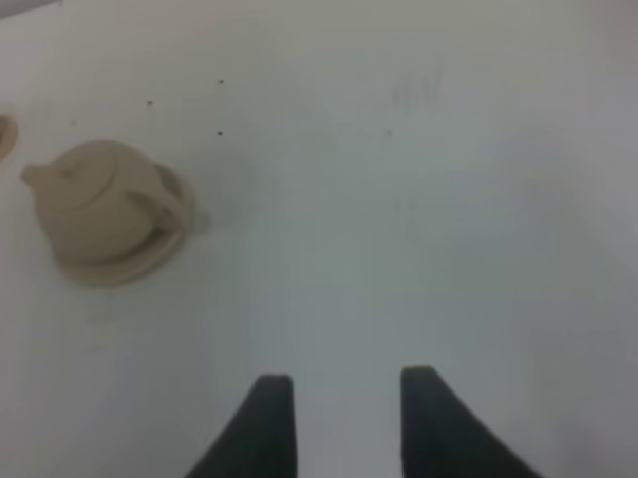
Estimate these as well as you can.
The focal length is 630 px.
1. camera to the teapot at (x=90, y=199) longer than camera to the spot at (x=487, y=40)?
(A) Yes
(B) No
B
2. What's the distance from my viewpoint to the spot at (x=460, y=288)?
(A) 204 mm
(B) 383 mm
B
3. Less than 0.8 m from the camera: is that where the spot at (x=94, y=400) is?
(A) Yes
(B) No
A
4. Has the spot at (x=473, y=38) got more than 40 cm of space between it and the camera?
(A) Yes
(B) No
A
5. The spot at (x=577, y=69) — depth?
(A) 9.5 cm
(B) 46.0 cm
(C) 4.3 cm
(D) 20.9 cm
B
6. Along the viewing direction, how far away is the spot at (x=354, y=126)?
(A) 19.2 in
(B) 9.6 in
A
